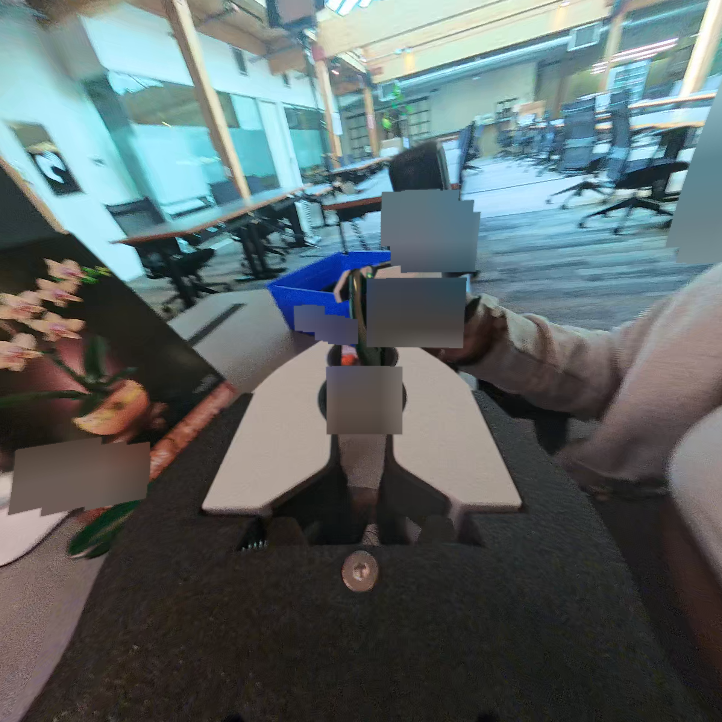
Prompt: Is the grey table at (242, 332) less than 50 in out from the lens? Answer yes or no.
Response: yes

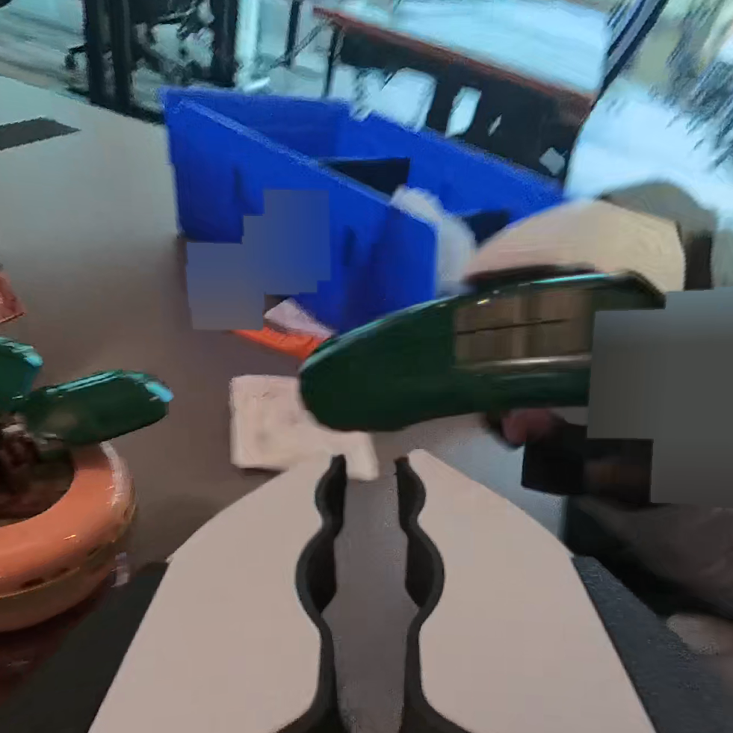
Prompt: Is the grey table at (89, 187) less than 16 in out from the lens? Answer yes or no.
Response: no

